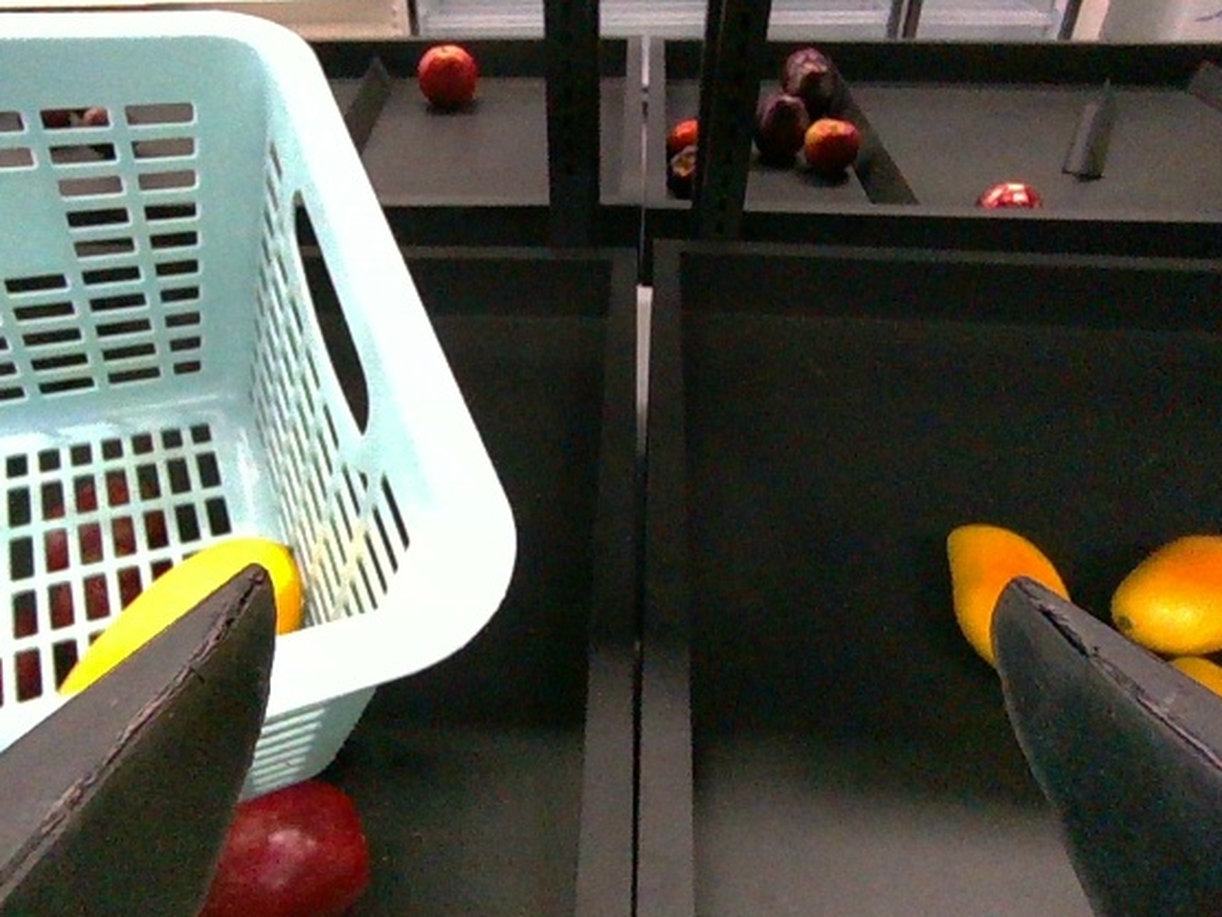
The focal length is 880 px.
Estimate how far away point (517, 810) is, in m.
0.46
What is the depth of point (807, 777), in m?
0.49
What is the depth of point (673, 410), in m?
0.68
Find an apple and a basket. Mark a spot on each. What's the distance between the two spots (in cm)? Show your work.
Apple: pixel (445, 67), depth ≈ 140.0 cm
Basket: pixel (100, 379), depth ≈ 42.3 cm
Difference in the image plane ≈ 53.3 cm
Depth difference = 140.0 - 42.3 = 97.7 cm
Total distance = sqrt(difference in the image plane^2 + depth difference^2) = sqrt(53.3^2 + 97.7^2) = 111.3 cm
